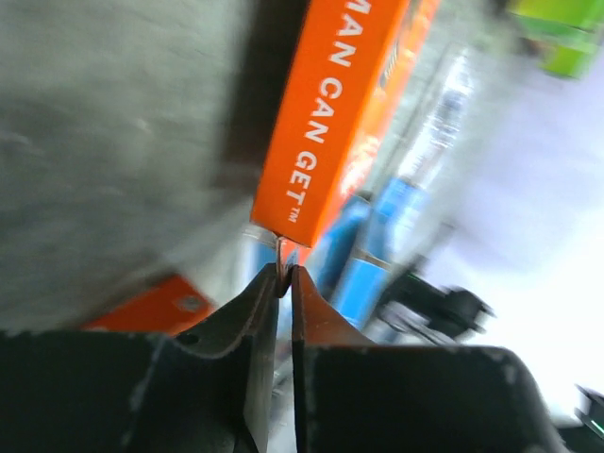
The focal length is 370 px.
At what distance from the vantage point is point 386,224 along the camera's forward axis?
33.2 cm

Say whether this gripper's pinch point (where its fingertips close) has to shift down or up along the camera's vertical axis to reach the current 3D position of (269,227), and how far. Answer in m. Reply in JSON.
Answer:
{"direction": "up", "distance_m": 0.018}

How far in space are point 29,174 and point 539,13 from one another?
320 mm

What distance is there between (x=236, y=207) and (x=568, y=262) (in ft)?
2.931

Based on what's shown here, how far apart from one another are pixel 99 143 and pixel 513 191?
904mm

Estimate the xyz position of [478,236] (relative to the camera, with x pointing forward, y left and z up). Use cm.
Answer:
(89.9, -43.6, -1.8)

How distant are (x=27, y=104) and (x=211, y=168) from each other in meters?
0.067

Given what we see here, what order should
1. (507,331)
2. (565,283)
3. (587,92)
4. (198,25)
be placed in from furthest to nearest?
(507,331) → (565,283) → (587,92) → (198,25)

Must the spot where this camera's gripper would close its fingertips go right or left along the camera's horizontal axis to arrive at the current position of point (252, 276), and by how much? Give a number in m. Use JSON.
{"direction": "left", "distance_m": 0.021}

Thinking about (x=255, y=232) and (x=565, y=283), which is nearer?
(x=255, y=232)

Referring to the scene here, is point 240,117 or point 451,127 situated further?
point 451,127

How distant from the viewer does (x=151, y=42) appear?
101 millimetres

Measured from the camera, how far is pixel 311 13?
0.335 ft

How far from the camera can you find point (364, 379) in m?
0.031

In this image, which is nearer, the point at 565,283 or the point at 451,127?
the point at 451,127

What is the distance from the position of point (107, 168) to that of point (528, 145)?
885 millimetres

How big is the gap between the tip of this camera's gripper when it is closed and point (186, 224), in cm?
4.5

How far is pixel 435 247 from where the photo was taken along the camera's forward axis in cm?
97.0

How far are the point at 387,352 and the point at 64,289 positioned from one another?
12.1 cm

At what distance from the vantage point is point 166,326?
13.7 cm

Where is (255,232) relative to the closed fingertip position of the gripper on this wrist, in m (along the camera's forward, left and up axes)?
(0.042, 0.018, 0.016)

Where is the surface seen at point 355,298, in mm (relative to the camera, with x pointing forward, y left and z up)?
(244, -36, -46)

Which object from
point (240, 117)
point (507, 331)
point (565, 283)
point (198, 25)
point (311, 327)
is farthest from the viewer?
point (507, 331)

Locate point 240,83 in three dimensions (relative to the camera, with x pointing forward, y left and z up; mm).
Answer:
(134, 22, 53)

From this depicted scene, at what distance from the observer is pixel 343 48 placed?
103mm

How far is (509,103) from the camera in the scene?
2.492 feet

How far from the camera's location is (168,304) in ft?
0.479
